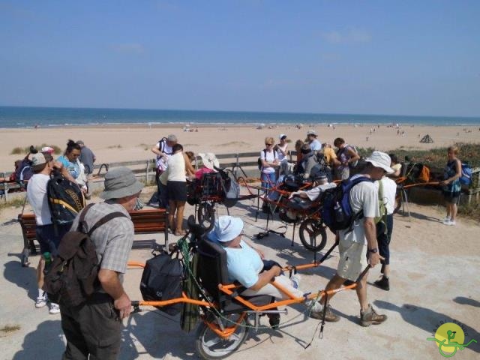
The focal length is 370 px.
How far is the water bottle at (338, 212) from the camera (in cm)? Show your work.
Opposite edges: (336, 201), (340, 222)
Actual span ~ 21.7 cm
Span in the image = sqrt((340 - 336)**2 + (222 - 201)**2) = 21 px
Distance from the camera = focal length * actual span / span in the image = 370 * 21.7 / 21 = 382.3 cm
